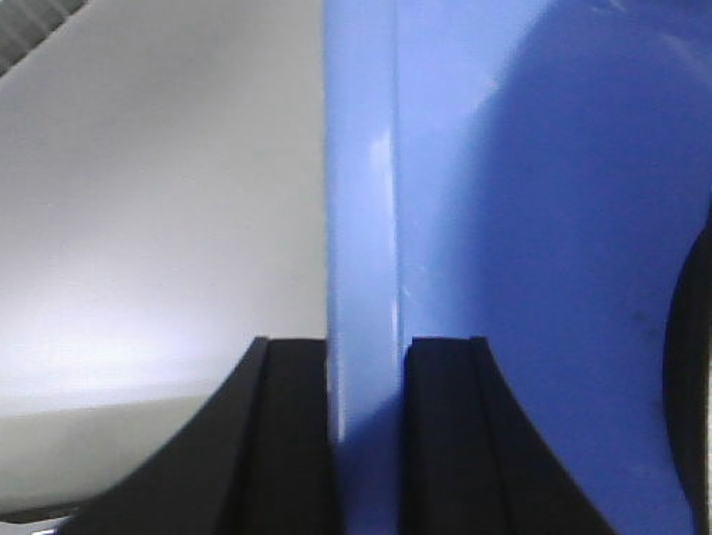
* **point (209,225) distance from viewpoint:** 113.1 cm
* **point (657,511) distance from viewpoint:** 16.6 cm
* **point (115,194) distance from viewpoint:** 110.9 cm
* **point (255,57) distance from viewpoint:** 114.6 cm
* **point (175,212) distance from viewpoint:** 112.8 cm
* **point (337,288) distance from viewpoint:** 10.3 cm
